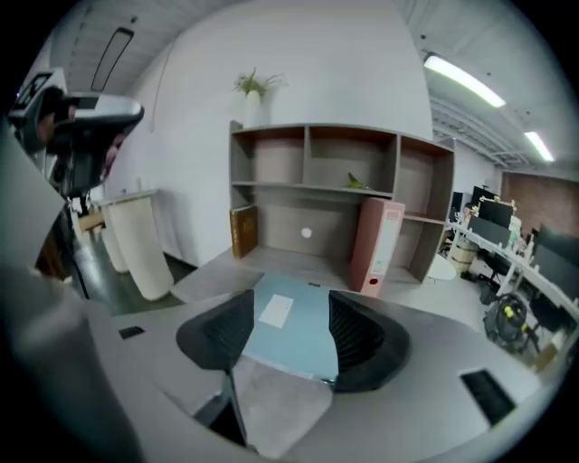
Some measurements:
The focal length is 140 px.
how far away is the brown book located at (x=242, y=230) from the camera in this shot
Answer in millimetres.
566 millimetres
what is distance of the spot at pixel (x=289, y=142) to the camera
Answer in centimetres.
54.0 centimetres
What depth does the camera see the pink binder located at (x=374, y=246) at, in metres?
0.342 metres
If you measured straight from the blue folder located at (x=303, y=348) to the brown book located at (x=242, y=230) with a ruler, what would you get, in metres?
0.484 metres
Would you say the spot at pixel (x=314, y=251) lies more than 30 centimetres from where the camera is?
yes
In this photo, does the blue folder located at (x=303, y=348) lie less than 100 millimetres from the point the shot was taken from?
no
